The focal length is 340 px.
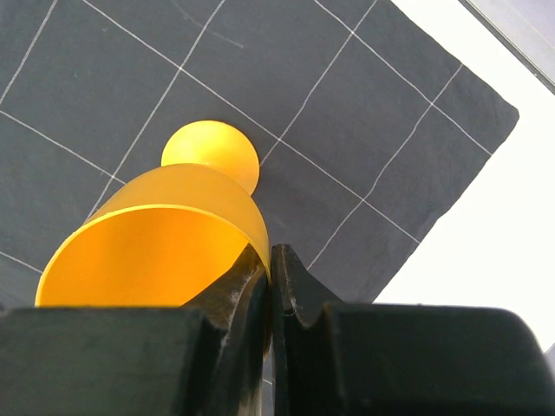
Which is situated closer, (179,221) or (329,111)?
(179,221)

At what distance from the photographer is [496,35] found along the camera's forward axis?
10.51 inches

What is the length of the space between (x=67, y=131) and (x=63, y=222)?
7.1 centimetres

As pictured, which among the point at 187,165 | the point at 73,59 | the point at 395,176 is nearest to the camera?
the point at 187,165

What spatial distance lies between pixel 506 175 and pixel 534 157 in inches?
1.14

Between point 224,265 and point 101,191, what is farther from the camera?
point 101,191

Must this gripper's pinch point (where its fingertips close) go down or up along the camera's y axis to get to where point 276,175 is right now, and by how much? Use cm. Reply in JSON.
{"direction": "up", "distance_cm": 4.3}

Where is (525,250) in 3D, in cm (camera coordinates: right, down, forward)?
(24.2, 4.3, 32.5)

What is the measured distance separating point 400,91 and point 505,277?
0.706 ft

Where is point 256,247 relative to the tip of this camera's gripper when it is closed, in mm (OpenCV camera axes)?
(-4, -5, -39)

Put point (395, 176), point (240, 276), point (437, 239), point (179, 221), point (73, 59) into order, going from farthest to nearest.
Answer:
point (437, 239), point (395, 176), point (73, 59), point (179, 221), point (240, 276)

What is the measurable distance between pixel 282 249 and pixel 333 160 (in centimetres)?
16.6

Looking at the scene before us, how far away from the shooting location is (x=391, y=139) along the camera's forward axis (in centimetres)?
27.8

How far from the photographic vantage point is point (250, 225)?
0.118 m

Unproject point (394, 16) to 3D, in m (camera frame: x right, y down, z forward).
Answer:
(0.089, -0.142, 0.253)

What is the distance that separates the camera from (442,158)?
28.8 cm

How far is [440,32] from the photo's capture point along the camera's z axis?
260 mm

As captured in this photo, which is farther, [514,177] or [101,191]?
[514,177]

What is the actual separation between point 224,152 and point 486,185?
0.231 metres

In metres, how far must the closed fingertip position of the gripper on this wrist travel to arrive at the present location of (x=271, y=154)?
0.132

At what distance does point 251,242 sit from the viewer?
0.109m

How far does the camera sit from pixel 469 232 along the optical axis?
312 mm

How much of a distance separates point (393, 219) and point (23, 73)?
0.993 ft

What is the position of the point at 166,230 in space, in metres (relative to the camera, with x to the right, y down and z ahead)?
(-0.052, 0.012, 0.165)

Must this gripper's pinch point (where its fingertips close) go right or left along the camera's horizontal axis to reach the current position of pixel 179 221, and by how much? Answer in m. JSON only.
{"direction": "left", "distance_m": 0.045}

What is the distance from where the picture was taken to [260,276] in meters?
0.099

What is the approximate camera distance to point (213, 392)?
34 millimetres
